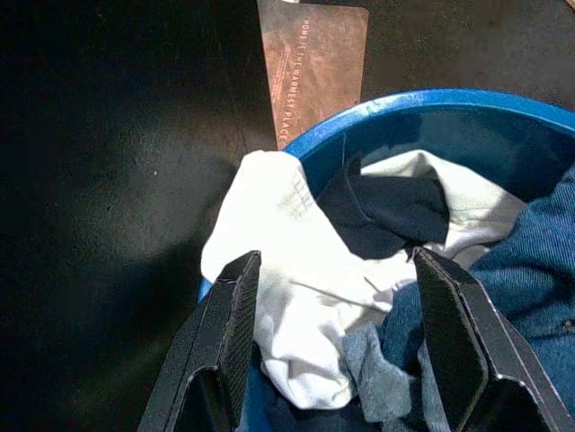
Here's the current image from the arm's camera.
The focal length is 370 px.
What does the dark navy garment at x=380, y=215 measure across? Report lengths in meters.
0.062m
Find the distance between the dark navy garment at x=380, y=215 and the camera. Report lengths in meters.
0.264m
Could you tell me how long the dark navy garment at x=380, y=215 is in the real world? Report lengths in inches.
3.8in
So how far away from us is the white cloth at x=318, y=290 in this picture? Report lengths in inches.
9.0in
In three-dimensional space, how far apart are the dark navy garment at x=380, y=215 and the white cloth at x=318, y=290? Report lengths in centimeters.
7.5cm
